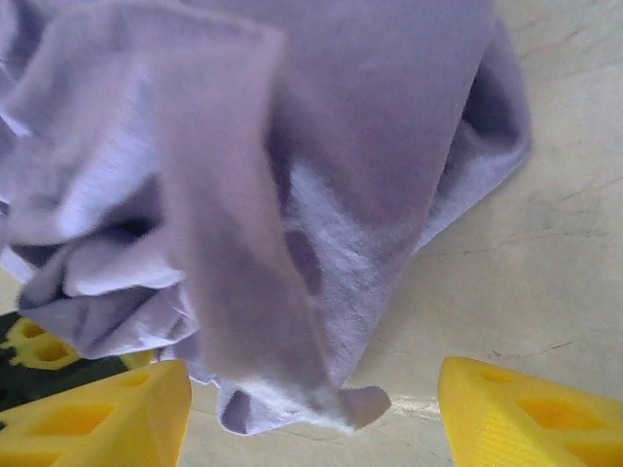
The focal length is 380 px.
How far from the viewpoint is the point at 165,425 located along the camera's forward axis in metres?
0.081

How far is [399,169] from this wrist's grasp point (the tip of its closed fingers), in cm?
6.3

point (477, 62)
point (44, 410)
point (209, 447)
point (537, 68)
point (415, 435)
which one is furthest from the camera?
point (209, 447)

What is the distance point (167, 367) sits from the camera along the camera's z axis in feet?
0.279

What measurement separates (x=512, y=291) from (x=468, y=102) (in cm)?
6.9

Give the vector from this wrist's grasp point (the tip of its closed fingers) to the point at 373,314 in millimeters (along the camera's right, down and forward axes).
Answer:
(21, -8, 35)

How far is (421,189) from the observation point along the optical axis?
4.42 inches

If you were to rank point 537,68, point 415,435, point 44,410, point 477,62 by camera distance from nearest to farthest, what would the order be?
point 44,410 → point 477,62 → point 537,68 → point 415,435

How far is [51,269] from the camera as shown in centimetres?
13.4

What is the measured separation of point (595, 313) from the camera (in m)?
0.126

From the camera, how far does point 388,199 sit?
11.3cm

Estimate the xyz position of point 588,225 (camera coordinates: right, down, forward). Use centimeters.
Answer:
(9.4, -0.3, 12.6)

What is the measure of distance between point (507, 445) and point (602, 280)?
0.092m

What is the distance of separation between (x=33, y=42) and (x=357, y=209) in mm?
164

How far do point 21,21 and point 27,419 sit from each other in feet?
0.574

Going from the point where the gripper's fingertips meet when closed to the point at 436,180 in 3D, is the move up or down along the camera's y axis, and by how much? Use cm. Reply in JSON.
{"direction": "up", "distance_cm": 5.1}

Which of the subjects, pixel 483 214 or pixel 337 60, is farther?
pixel 483 214

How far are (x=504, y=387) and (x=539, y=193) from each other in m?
0.087

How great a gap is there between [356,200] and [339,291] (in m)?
0.032

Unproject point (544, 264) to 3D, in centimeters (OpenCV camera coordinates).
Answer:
(8.3, 1.0, 13.3)

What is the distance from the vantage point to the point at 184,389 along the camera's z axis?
0.299 feet

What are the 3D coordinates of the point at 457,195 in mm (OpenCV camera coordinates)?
(52, -14, 133)

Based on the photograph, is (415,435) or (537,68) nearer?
(537,68)

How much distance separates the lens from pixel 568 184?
12.9 centimetres

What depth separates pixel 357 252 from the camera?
0.387 feet

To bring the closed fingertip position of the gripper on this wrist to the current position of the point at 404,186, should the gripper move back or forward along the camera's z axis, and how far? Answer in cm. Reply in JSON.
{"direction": "forward", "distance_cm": 2.0}

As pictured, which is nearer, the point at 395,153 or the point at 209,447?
the point at 395,153
